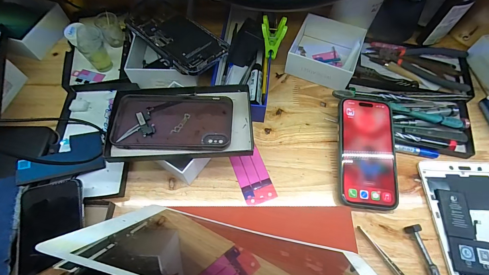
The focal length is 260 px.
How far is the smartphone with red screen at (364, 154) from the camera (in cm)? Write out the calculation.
Edge pixels: (367, 99), (368, 209)
Physical span ≈ 14.6 cm
Apparent span = √((368 − 367)² + (209 − 99)²) = 110 px
Distance = focal length × physical span ÷ apparent span = 260 × 14.6 ÷ 110 = 34.5 cm
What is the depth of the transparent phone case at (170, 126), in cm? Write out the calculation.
Edge pixels: (112, 120), (232, 123)
Physical span ≈ 15.2 cm
Apparent span = √((232 − 112)² + (123 − 120)²) = 120 px
Distance = focal length × physical span ÷ apparent span = 260 × 15.2 ÷ 120 = 32.9 cm
